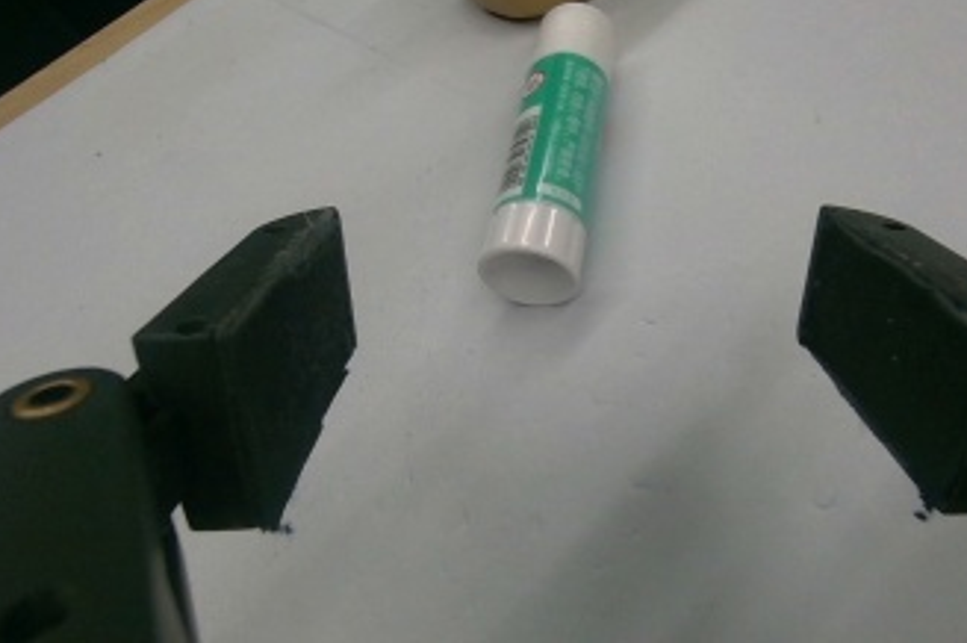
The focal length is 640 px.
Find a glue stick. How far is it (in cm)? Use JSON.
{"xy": [543, 207], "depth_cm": 15.5}
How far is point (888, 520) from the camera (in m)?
0.119
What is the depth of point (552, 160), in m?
0.163
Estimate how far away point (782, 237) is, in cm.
16.0
